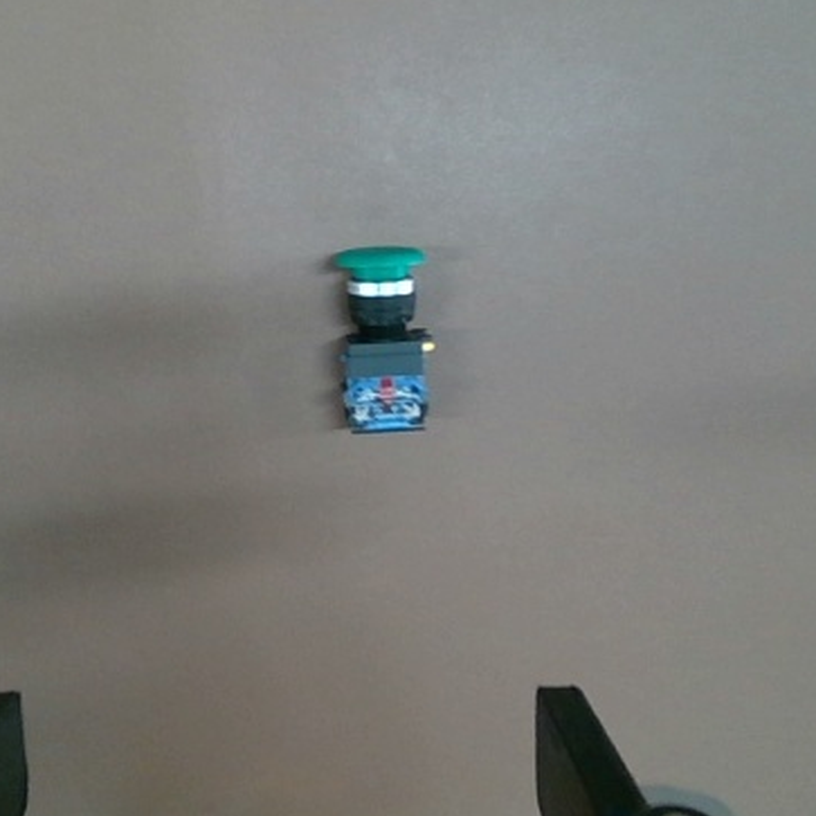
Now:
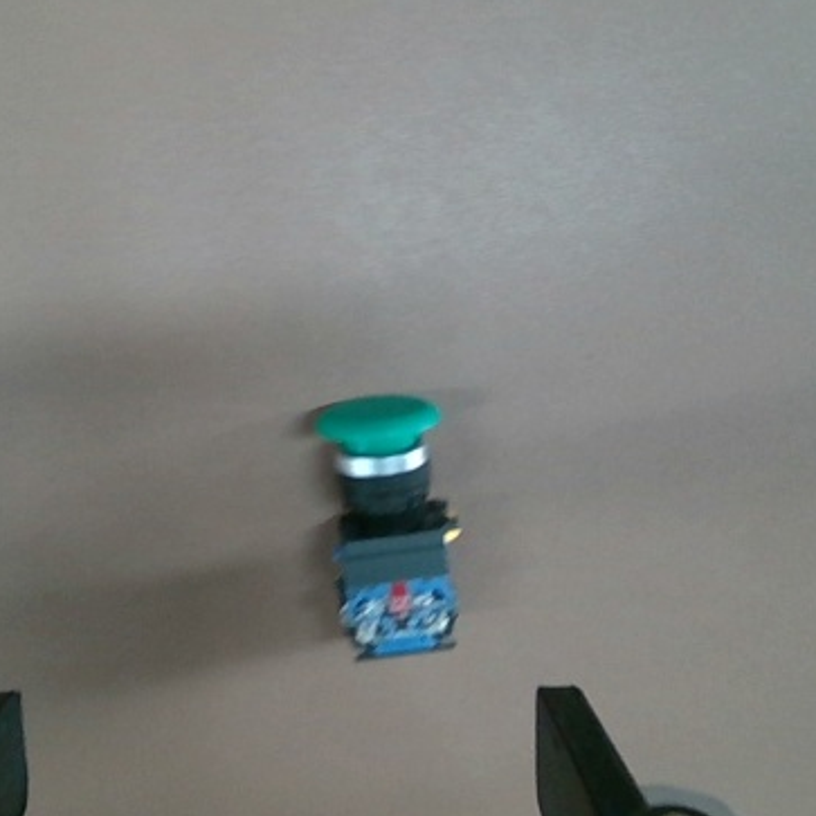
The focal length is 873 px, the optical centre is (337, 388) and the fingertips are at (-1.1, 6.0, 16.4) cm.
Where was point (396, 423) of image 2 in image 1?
[393, 258]
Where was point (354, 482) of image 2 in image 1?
[359, 299]
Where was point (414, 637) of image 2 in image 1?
[395, 419]
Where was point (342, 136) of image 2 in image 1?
[367, 48]
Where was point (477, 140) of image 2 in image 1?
[470, 62]
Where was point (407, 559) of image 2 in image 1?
[394, 360]
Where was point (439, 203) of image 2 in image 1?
[437, 106]
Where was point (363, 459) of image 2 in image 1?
[366, 284]
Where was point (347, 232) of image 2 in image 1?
[365, 122]
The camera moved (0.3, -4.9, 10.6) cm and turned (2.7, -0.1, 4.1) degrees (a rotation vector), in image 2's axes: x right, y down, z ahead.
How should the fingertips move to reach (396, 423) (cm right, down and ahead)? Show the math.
In image 1: (393, 258)
Lens distortion: small
Corrected for the turn = (393, 258) rotated by (-2.7, 0.1, -4.1) degrees = (386, 296)
Disparity in y = 296 - 423 = -127 px
Pixels from centre = 296 - 388 = -92 px
Depth = (focal length · move down - pixels from centre · move ahead) / disparity = (873 · (-4.9) - (-92) · 10.6) / (-127) = (-4277.7 - (-975.2)) / (-127) = -3302.5 / (-127) = 26.0 cm
Right of the camera = (x - centre x) · depth / focal length = (396 - 337) · 26.0 / 873 = 1.8 cm
Down from the camera = (y - centre y) · depth / focal length = (423 - 388) · 26.0 / 873 = 1.0 cm
Offset = (right, down, depth) - fingertips = (1.8, 1.0, 26.0) - (-1.1, 6.0, 16.4) = (2.9, -5.0, 9.6) cm
Between the fingers? no
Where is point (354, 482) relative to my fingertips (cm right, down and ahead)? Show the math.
In image 1: (359, 299)
Lens distortion: small
Corrected for the turn = (359, 299) rotated by (-2.7, 0.1, -4.1) degrees = (356, 339)
Disparity in y = 339 - 482 = -143 px
Pixels from centre = 339 - 388 = -49 px
Depth = (focal length · move down - pixels from centre · move ahead) / disparity = (873 · (-4.9) - (-49) · 10.6) / (-143) = (-4277.7 - (-519.4)) / (-143) = -3758.3 / (-143) = 26.3 cm
Right of the camera = (x - centre x) · depth / focal length = (354 - 337) · 26.3 / 873 = 0.5 cm
Down from the camera = (y - centre y) · depth / focal length = (482 - 388) · 26.3 / 873 = 2.8 cm
Offset = (right, down, depth) - fingertips = (0.5, 2.8, 26.3) - (-1.1, 6.0, 16.4) = (1.6, -3.2, 9.9) cm
Between the fingers? no
